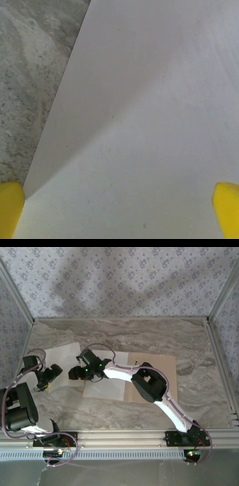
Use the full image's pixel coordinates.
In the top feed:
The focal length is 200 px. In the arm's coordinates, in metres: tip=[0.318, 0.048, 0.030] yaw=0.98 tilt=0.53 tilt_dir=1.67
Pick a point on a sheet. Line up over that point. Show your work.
Sheet: pixel (162, 125)
Going straight down, the gripper lands at: (102, 178)
Error right in the image ~ 0.039 m
Error up in the image ~ 0.028 m
Image right, in the arm's axes = (cos(yaw), sin(yaw)) = (cos(0.98), sin(0.98)) = (0.557, 0.830)
Image up, in the arm's axes = (-sin(yaw), cos(yaw)) = (-0.830, 0.557)
Move = error right * image right + error up * image up = 0.039 * (0.557, 0.830) + 0.028 * (-0.830, 0.557) = (-0.002, 0.048) m
Goal = tip + move = (0.318, 0.048) + (-0.002, 0.048) = (0.316, 0.096) m
Length of the move = sqrt((-0.002)**2 + 0.048**2) = 0.048 m
Lined up before the move (within 0.02 m)? 0.048 >= 0.02, so no
